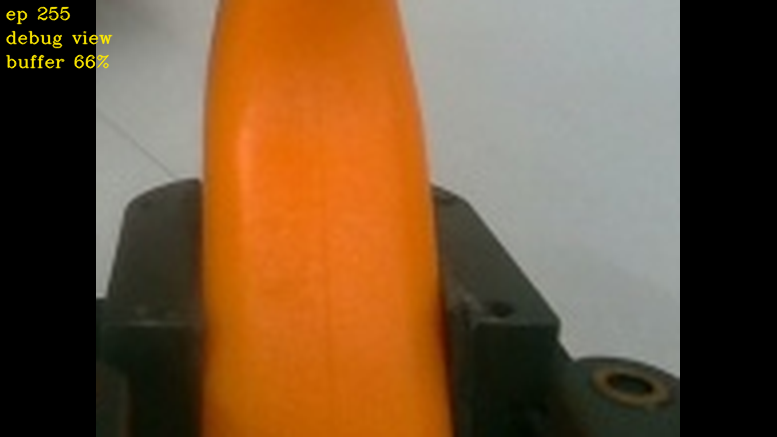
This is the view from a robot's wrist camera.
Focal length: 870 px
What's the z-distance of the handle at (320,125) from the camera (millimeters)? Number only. 89
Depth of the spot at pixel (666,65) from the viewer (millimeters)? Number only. 264
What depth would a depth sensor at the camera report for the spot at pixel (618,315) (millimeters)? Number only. 221
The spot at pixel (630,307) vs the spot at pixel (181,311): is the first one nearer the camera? No.
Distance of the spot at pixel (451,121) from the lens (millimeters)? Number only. 258
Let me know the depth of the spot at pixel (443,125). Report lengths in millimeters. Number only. 258
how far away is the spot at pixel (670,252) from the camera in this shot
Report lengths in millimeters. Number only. 230
